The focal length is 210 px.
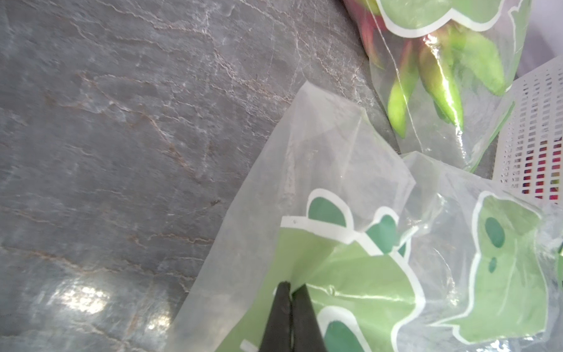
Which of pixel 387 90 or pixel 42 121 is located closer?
pixel 42 121

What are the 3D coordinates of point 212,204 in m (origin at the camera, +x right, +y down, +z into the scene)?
(-0.050, 0.019, 0.153)

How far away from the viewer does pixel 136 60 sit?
0.136 metres

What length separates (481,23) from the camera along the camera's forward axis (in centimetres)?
17.0

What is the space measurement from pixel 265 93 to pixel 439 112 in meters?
0.159

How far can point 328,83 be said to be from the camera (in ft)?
0.670

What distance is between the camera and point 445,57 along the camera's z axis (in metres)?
0.172

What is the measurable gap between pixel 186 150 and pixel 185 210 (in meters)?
0.039

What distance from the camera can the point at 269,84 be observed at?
0.177 meters

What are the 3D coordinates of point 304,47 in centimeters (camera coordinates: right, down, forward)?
(2.1, -11.2, 19.4)

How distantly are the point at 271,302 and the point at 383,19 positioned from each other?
0.215 m

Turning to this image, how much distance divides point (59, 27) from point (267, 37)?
0.131 metres

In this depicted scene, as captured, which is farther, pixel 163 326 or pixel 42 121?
pixel 163 326

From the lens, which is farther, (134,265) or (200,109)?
(200,109)

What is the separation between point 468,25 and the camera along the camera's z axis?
16.5cm

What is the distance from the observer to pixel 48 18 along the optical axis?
11.9 cm

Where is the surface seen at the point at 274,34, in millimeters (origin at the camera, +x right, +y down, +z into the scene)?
(-6, -114, 180)

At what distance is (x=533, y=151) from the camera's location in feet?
1.009

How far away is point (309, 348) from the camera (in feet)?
0.202

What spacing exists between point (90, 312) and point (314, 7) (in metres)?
0.276

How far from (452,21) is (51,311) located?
32.0 centimetres
